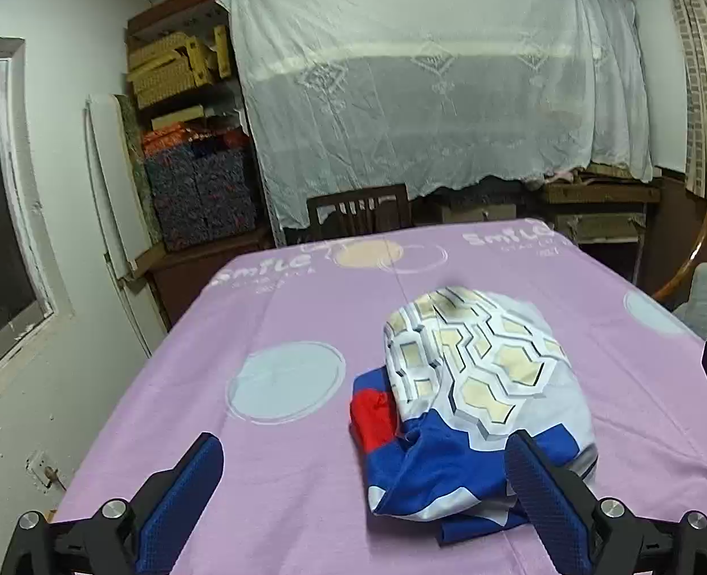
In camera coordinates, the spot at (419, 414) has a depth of 0.272 metres.
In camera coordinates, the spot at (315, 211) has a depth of 1.160 metres.
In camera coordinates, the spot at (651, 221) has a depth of 1.323 metres.
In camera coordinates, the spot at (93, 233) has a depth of 1.146 metres.
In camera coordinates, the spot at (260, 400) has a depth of 0.391 metres.
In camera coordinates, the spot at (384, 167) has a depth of 1.331 metres.
